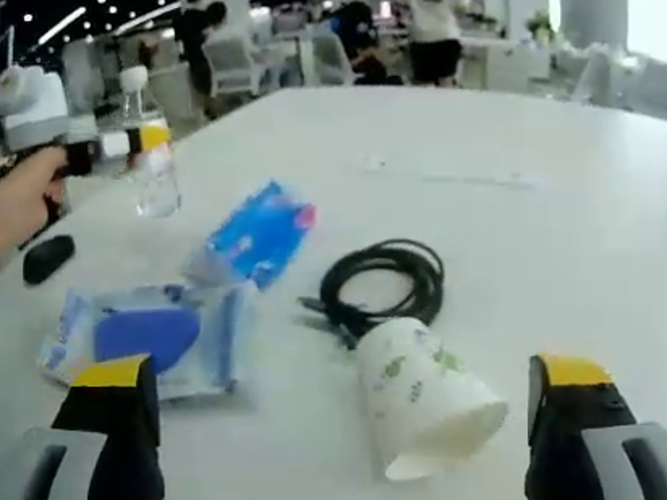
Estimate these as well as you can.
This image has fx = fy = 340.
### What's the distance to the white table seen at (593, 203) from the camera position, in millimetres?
360 mm

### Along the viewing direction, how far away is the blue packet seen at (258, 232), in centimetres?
34.2 cm

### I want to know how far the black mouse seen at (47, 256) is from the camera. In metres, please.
0.335 m

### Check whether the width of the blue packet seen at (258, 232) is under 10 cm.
yes

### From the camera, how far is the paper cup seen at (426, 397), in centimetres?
13.9 cm

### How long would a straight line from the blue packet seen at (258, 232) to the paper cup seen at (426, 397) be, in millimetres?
247 mm

